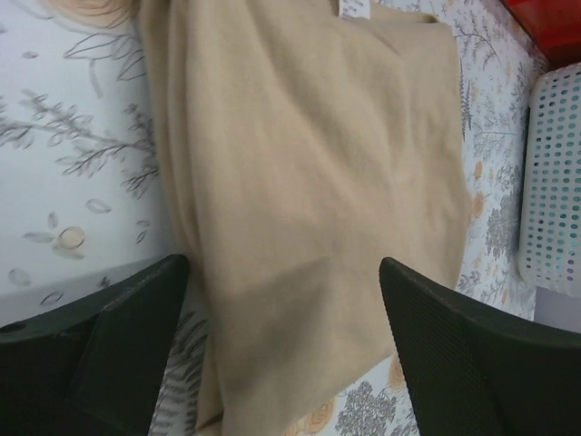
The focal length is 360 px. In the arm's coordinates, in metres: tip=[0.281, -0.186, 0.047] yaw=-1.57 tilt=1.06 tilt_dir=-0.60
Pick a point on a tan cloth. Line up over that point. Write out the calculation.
Tan cloth: pixel (307, 123)
Going straight down, the gripper lands at: (280, 264)
Gap right in the picture ≈ 0.011 m
Gap up in the picture ≈ 0.059 m
Picture right, in the arm's axes = (cos(yaw), sin(yaw)) = (cos(-1.57), sin(-1.57)) = (0.001, -1.000)
Picture up, in the arm's axes = (-sin(yaw), cos(yaw)) = (1.000, 0.001)
Move = gap right * picture right + gap up * picture up = 0.011 * (0.001, -1.000) + 0.059 * (1.000, 0.001) = (0.059, -0.011) m
Goal = tip + move = (0.281, -0.186) + (0.059, -0.011) = (0.340, -0.197) m
Length of the move = sqrt(0.059^2 + (-0.011)^2) = 0.060 m
Lined up already (within 0.02 m)? 0.060 >= 0.02, so no
